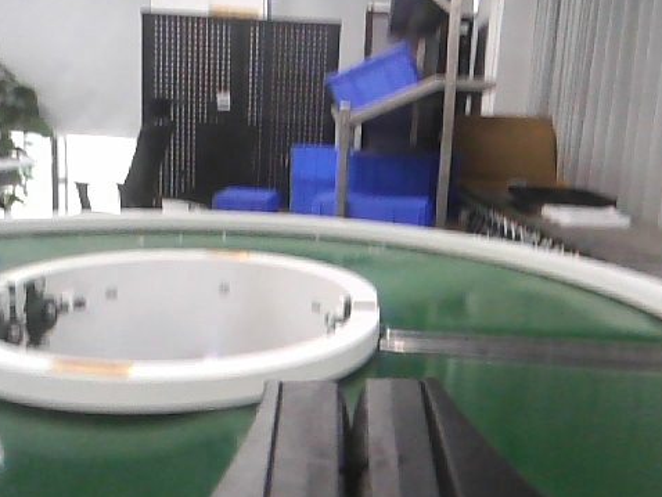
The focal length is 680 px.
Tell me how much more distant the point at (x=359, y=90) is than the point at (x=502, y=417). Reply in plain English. About 199.2 centimeters further away.
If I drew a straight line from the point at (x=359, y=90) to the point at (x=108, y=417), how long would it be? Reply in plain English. My estimate is 219.4 centimeters.
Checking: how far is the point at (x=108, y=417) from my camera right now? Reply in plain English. Maybe 67.0 centimeters.
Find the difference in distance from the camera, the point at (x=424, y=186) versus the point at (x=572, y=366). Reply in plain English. 238.4 centimeters behind.
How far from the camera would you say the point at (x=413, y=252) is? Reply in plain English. The depth is 158.9 centimeters.
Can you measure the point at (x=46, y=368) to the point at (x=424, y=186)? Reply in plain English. Best guess: 268.8 centimeters.
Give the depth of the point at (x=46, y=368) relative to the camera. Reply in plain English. Somewhere near 68.7 centimeters.
